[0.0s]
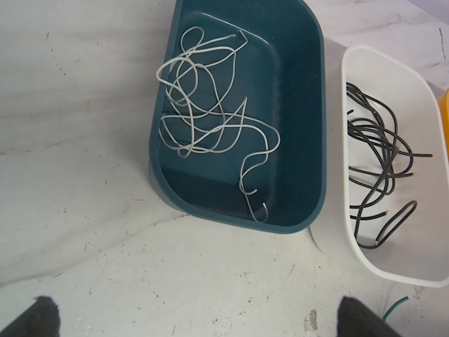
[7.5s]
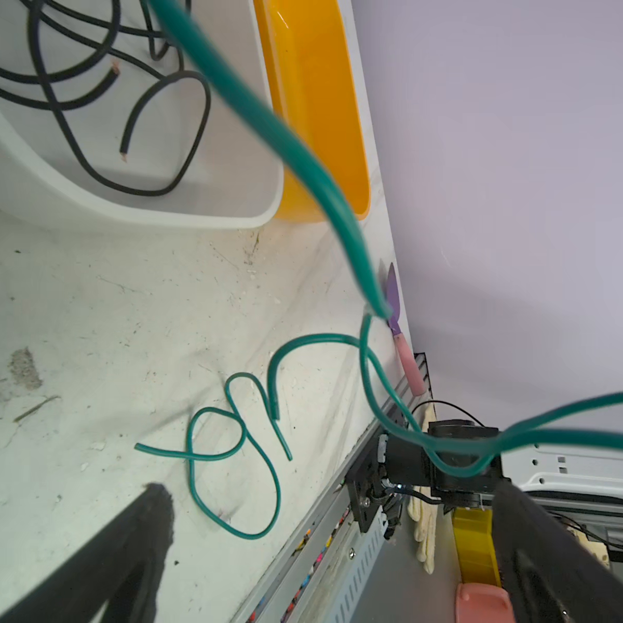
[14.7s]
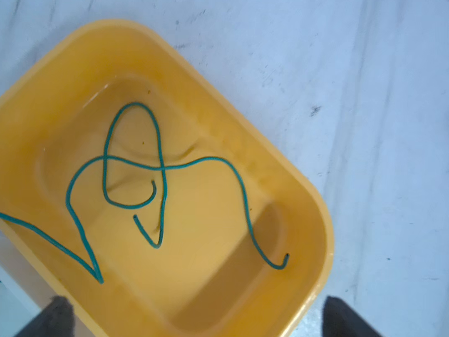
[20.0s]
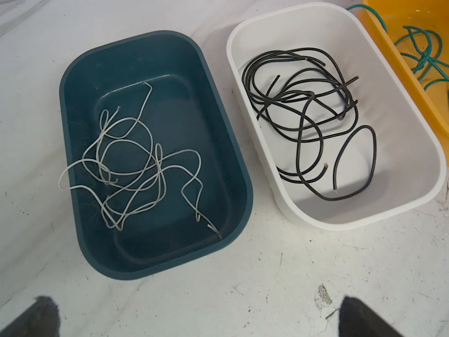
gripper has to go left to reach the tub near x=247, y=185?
No
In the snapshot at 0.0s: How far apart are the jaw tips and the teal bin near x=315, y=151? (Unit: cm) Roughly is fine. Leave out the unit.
22
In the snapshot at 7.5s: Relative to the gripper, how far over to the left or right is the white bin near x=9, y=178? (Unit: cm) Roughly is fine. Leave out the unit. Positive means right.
-11
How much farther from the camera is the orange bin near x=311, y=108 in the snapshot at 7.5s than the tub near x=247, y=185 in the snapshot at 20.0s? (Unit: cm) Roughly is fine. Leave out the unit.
15
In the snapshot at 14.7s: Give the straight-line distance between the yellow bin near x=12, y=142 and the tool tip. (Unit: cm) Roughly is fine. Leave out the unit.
20
